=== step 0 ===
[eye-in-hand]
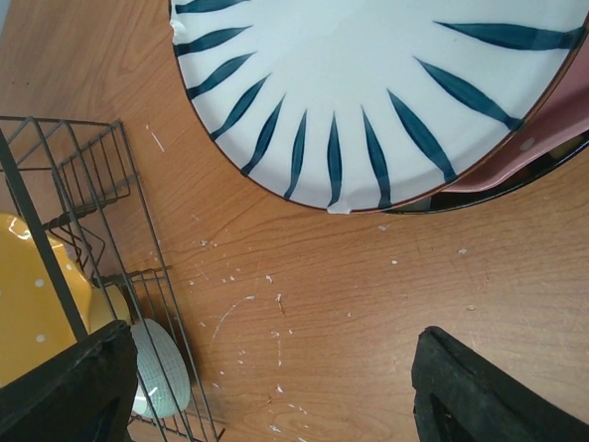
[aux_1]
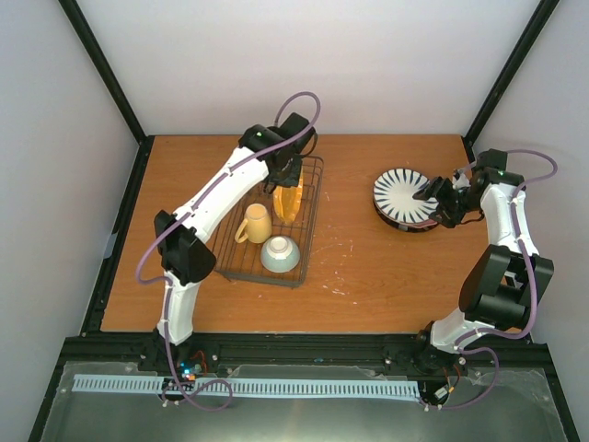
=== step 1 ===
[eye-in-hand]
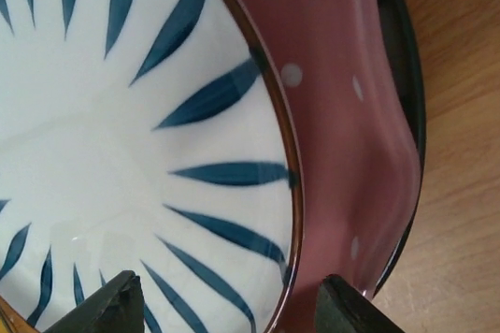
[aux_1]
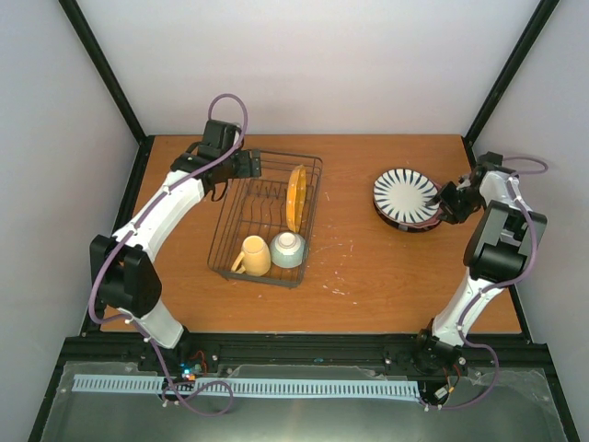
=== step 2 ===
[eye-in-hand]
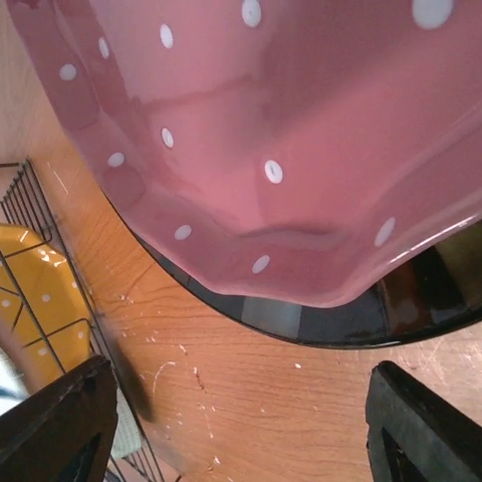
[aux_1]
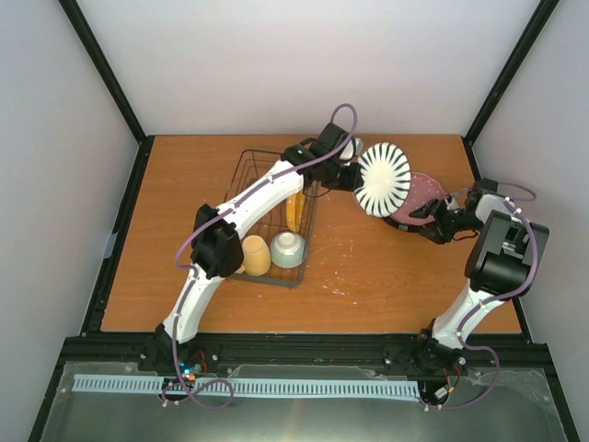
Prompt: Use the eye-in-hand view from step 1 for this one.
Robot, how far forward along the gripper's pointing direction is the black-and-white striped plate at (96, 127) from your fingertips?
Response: around 5.0 cm

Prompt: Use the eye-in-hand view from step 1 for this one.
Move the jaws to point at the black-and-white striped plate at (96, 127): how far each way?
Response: 4.8 cm to the left, 2.4 cm up

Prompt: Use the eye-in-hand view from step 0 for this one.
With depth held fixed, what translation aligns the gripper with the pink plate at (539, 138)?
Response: 9.8 cm to the right, 2.9 cm up

